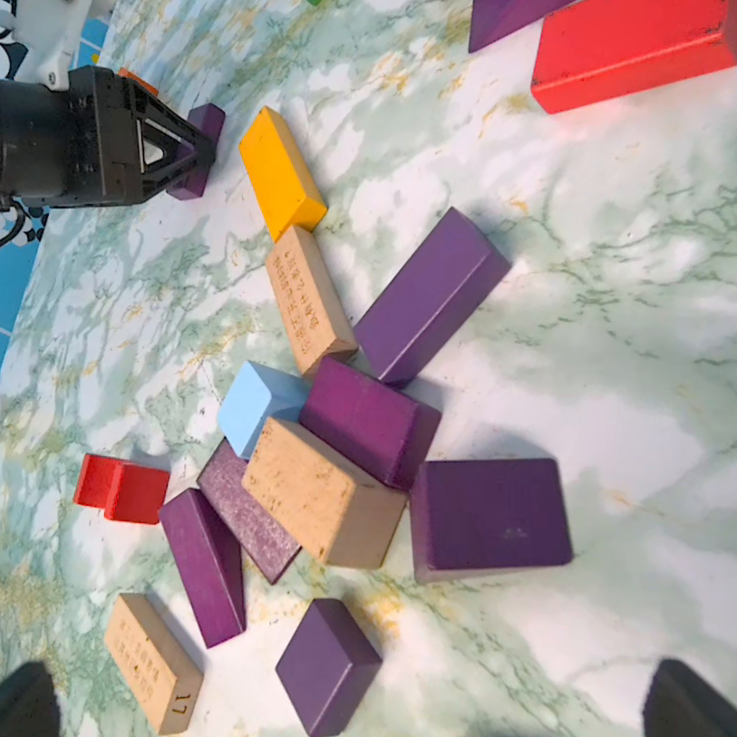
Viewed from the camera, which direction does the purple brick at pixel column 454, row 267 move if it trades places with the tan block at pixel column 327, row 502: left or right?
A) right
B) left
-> B
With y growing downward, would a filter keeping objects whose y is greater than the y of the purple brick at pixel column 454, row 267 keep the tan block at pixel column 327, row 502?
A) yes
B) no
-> A
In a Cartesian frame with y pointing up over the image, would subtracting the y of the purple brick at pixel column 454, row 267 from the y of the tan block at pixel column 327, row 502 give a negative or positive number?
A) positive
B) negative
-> B
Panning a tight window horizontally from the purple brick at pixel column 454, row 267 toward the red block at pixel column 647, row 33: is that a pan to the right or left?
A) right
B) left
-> A
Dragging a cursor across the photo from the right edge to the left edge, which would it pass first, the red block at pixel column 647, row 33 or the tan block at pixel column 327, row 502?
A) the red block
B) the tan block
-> A
